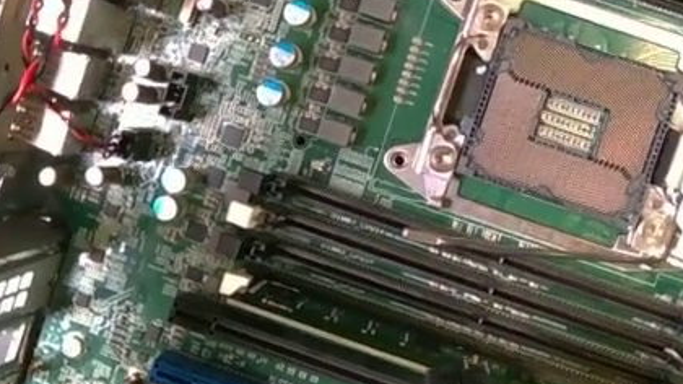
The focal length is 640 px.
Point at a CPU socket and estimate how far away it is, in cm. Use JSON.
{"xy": [613, 139], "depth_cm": 20.2}
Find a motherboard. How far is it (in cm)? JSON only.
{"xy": [617, 171], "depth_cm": 20.2}
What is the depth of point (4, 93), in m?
0.186
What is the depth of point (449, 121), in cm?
20.6
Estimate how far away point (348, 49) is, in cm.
20.6
